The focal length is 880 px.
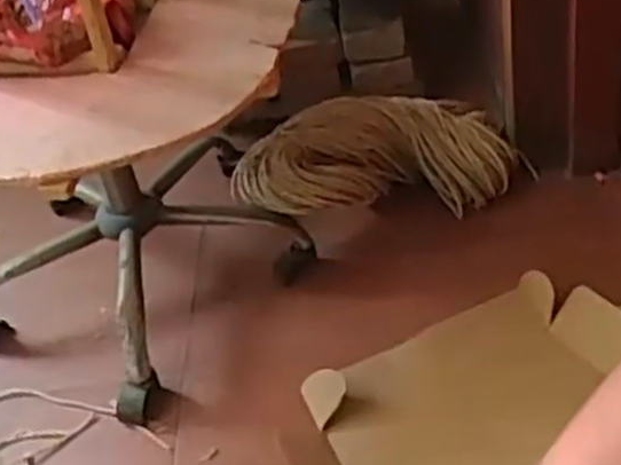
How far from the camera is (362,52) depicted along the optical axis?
1.420m

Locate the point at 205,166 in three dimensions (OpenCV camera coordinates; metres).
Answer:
(-0.160, -0.102, 1.372)

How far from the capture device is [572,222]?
1.227 metres

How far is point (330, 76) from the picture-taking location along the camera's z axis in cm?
144.6

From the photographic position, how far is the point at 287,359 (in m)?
1.138

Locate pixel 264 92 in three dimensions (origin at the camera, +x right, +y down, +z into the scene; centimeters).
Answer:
(-4.9, -15.0, 93.7)

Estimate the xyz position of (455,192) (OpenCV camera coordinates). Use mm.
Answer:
(207, -56, 1249)

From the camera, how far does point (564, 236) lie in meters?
1.204

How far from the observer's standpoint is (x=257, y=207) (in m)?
1.195

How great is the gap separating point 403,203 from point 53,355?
1.695 ft

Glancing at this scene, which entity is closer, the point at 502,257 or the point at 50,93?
the point at 50,93

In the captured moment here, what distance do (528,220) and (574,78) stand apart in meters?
0.212

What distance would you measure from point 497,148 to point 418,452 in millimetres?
469

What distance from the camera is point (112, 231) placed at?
1223mm

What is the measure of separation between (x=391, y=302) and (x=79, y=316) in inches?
16.86

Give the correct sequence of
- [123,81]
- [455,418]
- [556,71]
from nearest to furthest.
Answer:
[123,81] → [455,418] → [556,71]

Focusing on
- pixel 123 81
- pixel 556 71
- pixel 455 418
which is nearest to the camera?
pixel 123 81

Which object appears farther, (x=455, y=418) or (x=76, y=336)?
(x=76, y=336)

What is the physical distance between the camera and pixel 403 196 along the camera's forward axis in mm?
1275

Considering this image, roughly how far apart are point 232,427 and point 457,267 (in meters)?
0.372

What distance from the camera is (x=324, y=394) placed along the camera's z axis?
1.049m

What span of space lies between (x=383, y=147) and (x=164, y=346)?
395 mm
